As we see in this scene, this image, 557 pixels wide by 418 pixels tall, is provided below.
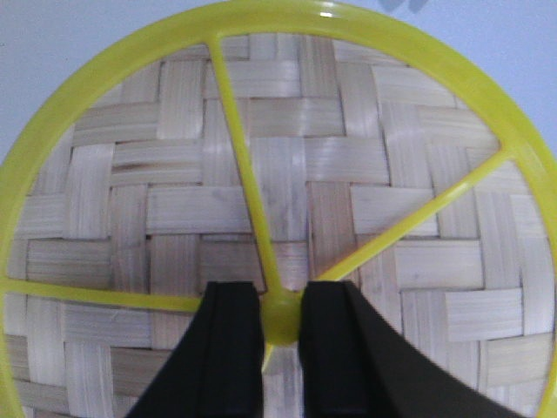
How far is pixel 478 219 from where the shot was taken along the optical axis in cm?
13.6

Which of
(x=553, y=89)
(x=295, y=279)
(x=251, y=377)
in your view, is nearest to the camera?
(x=251, y=377)

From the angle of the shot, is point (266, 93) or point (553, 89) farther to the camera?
point (553, 89)

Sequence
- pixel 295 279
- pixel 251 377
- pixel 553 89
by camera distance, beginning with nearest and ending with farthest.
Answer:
pixel 251 377, pixel 295 279, pixel 553 89

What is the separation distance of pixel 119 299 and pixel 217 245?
32 mm

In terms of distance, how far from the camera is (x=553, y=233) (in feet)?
0.463

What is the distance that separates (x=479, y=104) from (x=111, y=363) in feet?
0.456

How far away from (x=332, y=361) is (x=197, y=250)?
5.5 centimetres

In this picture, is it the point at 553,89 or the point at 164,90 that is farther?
the point at 553,89

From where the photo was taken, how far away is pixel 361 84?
0.139 metres

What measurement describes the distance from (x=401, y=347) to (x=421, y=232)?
0.057 meters

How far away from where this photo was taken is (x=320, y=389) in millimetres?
80

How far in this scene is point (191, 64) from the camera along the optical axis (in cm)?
13.9

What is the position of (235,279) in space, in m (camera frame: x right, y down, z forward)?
(-0.012, 0.023, 0.124)

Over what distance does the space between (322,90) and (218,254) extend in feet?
0.199

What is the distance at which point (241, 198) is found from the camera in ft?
0.421

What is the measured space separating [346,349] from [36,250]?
9.7 centimetres

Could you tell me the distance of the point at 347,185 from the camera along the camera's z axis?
0.431ft

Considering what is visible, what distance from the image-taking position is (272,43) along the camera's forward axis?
5.48 inches

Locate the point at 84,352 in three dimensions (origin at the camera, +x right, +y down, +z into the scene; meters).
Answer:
(-0.055, 0.044, 0.124)

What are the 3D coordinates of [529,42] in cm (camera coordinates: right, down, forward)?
(19.0, -11.7, 32.3)

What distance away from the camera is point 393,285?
12.9 centimetres
